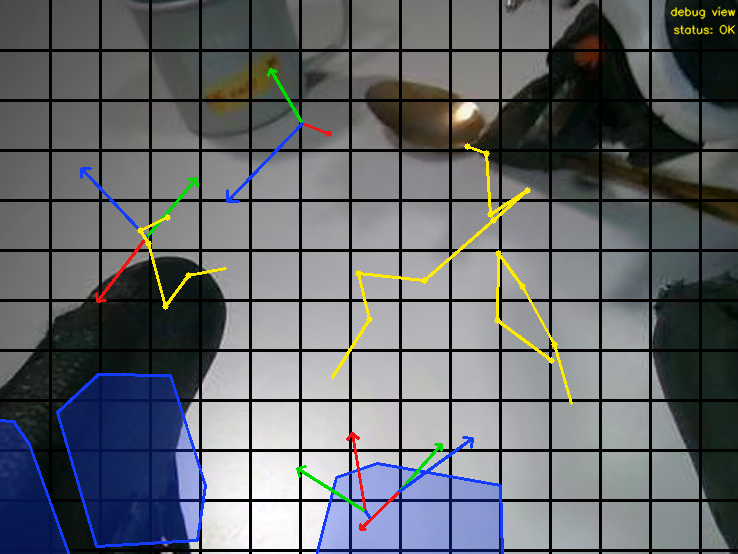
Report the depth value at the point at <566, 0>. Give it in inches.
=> 8.6 inches
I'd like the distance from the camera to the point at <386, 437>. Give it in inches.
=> 9.1 inches
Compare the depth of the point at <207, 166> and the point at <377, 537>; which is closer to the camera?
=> The point at <377, 537>
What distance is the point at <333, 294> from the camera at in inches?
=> 11.0 inches
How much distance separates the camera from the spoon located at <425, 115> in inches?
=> 13.1 inches
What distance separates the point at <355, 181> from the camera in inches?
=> 12.8 inches
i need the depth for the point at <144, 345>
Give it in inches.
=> 3.0 inches
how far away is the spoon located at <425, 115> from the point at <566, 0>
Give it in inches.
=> 4.8 inches
